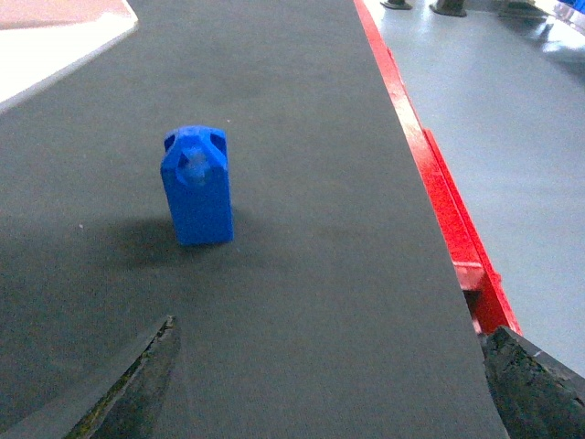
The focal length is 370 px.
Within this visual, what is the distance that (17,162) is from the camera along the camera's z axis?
0.37 m

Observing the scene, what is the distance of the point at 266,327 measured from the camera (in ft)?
0.88

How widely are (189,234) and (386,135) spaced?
0.29 m

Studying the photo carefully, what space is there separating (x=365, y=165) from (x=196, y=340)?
0.871 ft

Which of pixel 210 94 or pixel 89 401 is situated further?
pixel 210 94

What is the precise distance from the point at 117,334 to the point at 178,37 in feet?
1.85

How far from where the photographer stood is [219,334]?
26.3 centimetres

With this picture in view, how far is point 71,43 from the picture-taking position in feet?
0.77

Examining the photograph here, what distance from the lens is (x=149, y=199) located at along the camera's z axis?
0.35m

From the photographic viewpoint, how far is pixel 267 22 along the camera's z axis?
73.2cm

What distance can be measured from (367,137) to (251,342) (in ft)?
1.00

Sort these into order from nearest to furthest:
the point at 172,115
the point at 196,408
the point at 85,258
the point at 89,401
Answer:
the point at 89,401, the point at 196,408, the point at 85,258, the point at 172,115

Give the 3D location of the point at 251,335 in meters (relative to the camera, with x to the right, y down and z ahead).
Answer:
(-0.035, 0.078, 0.263)

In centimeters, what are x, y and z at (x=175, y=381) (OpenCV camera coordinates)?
(-8.2, 10.2, 23.9)

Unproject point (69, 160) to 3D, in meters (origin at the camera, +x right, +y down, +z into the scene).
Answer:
(-0.244, -0.070, 0.382)

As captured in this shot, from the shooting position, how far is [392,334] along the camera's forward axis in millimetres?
272

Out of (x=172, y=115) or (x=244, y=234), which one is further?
(x=172, y=115)

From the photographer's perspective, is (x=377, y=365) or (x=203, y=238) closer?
(x=377, y=365)

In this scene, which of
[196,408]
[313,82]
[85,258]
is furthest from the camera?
[313,82]

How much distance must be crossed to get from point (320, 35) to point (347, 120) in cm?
32.0

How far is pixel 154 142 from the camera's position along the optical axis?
0.42 metres

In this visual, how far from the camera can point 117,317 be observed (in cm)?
26.6

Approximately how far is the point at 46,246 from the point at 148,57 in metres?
0.39
